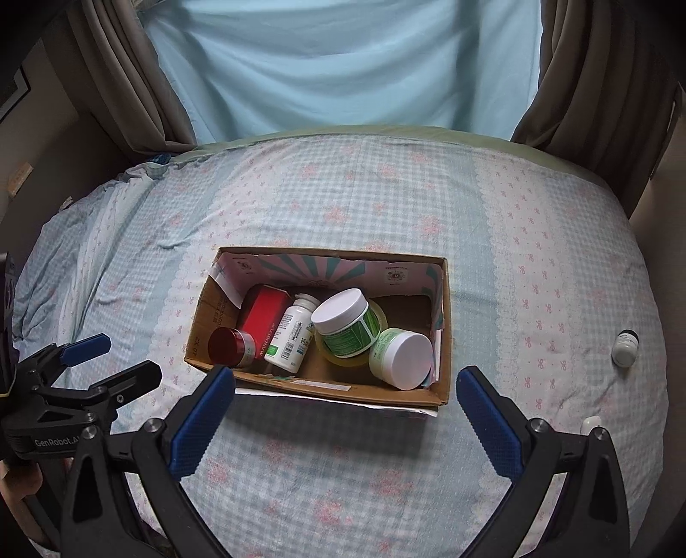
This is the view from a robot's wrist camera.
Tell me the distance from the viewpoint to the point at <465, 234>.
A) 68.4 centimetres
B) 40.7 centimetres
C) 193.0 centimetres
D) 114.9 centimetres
B
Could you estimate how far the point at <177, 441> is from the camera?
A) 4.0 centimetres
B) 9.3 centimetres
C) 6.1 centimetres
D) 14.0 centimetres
C
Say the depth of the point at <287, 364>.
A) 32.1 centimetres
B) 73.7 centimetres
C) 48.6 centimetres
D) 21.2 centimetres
A
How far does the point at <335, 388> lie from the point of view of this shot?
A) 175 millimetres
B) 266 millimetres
B
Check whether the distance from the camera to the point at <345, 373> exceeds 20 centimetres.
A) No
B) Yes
B
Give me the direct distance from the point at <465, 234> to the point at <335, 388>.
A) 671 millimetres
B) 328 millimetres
B
